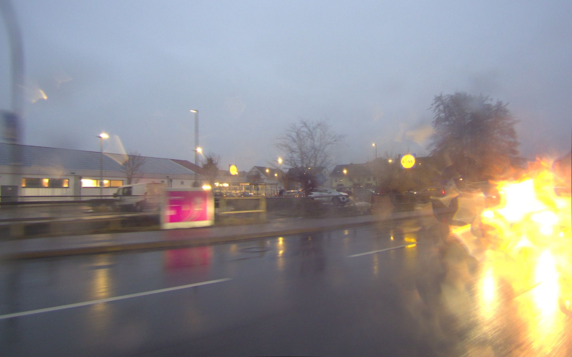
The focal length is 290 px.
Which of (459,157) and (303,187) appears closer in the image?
(303,187)

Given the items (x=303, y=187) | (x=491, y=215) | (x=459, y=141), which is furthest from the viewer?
(x=459, y=141)

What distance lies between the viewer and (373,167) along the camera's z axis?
120 feet

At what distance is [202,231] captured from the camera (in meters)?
10.9

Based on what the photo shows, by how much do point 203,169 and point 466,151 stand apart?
44887 millimetres

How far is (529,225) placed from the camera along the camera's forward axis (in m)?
8.07

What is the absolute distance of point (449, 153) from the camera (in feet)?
148

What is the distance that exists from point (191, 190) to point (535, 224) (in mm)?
10756

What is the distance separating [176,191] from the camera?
10.6 metres

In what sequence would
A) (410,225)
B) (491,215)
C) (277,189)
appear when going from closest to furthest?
(491,215)
(410,225)
(277,189)

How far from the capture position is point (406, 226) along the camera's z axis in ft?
67.7

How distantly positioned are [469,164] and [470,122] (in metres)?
15.2

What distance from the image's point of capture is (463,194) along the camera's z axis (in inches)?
1431

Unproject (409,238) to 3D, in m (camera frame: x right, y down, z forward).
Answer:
(3.41, 1.57, 8.25)

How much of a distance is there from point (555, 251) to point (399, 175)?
29.6 m

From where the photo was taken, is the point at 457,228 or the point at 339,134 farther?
the point at 339,134

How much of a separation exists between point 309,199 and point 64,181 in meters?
28.8

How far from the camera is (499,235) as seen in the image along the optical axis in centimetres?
847

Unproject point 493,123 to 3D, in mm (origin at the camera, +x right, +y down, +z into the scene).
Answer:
(31033, -8241, 44349)

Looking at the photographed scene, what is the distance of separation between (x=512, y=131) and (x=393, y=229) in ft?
133

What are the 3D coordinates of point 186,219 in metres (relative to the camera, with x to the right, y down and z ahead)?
(-3.72, 1.36, 10.75)

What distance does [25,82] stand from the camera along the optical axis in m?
8.17
